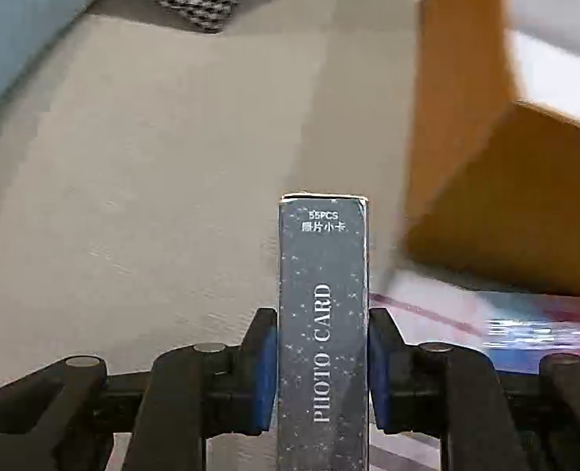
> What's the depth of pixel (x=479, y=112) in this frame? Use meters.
~0.203 meters
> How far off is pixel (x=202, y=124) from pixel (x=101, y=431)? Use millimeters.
~226 millimeters
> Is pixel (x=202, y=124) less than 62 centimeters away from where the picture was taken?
yes
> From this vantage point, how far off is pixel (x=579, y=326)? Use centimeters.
~25.7 centimeters
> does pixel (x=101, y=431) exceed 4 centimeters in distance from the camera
yes
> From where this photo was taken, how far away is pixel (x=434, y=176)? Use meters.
~0.240 meters
